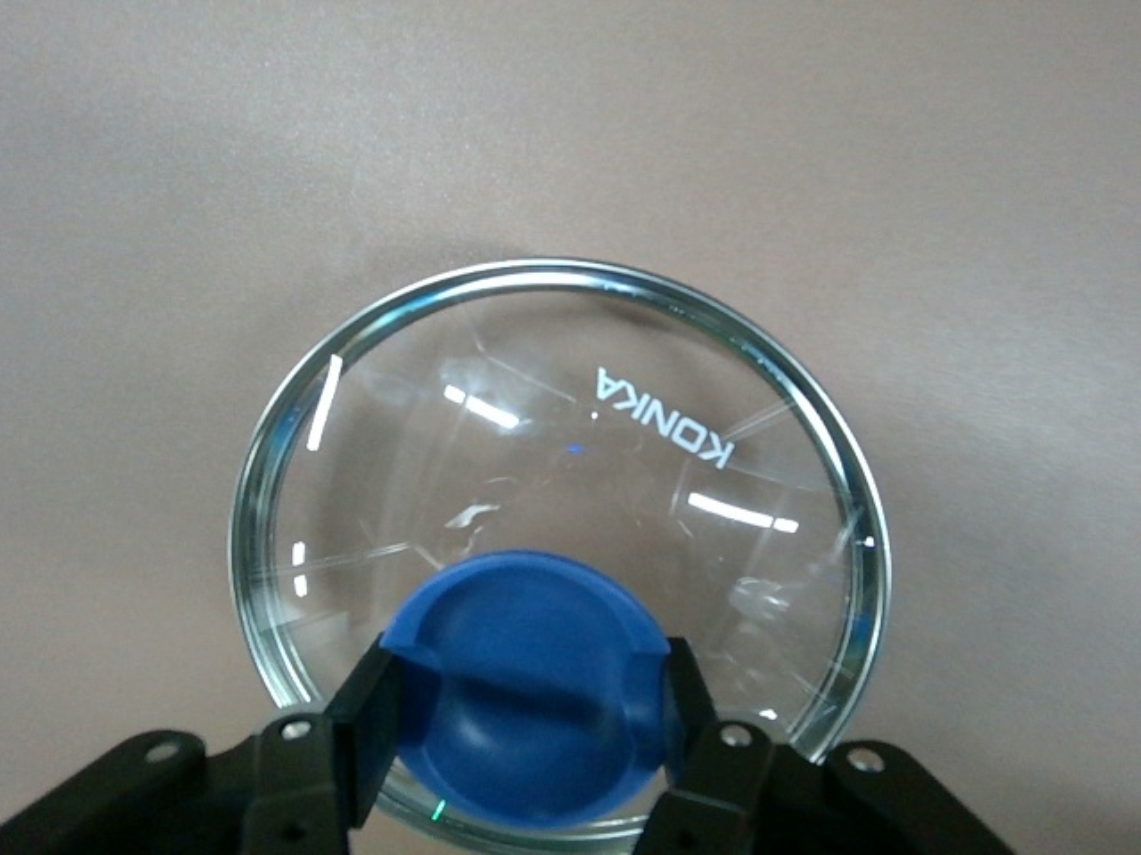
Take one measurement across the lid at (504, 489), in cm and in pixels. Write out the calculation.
Real size ≈ 17.1 cm
Edges: (246, 464), (883, 528)
Apparent size = √((883 − 246)² + (528 − 464)²) = 640 px
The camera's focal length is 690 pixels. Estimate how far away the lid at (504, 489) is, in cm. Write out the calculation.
Depth = focal length × real size ÷ apparent size = 690 × 17.1 ÷ 640 = 18.4 cm
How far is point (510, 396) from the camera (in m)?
0.200
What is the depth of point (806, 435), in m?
0.192
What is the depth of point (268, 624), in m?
0.193
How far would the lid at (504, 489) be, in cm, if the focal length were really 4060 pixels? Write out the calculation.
Depth = focal length × real size ÷ apparent size = 4060 × 17.1 ÷ 640 = 108.5 cm
